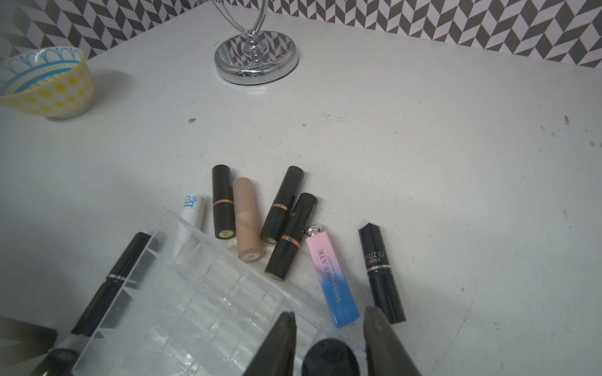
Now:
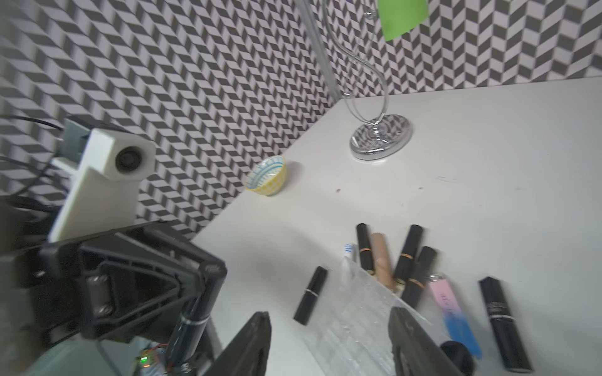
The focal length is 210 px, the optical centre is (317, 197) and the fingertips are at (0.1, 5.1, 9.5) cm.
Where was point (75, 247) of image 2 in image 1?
out of view
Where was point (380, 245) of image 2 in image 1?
[246, 195]
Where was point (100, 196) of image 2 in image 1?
out of view
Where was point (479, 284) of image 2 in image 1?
[359, 233]
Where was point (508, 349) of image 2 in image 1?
[384, 301]
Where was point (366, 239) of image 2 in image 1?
[225, 187]
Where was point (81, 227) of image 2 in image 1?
out of view
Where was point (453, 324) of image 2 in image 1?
[330, 286]
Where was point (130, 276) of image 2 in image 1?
out of view
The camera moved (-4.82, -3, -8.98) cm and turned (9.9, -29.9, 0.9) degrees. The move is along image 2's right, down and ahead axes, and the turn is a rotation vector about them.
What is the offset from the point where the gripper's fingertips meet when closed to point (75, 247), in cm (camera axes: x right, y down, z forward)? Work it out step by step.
Match in image 1: out of view, so can't triangulate
Estimated depth ≈ 14.2 cm
Right of the camera ≈ -16.5 cm
Down from the camera ≈ 3.2 cm
From the fingertips = (right, down, depth) - fingertips = (-16.5, 3.2, 14.2) - (0.1, 5.1, 9.5) = (-16.6, -1.9, 4.7) cm
Between the fingers? no
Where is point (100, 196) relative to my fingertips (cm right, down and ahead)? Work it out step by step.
Match in image 1: out of view, so can't triangulate
Estimated depth ≈ 15.8 cm
Right of the camera = (x - centre x) · depth / focal length = (100 - 317) · 15.8 / 210 = -16.3 cm
Down from the camera = (y - centre y) · depth / focal length = (196 - 197) · 15.8 / 210 = -0.1 cm
From the fingertips = (right, down, depth) - fingertips = (-16.3, -0.1, 15.8) - (0.1, 5.1, 9.5) = (-16.4, -5.2, 6.3) cm
Between the fingers? no
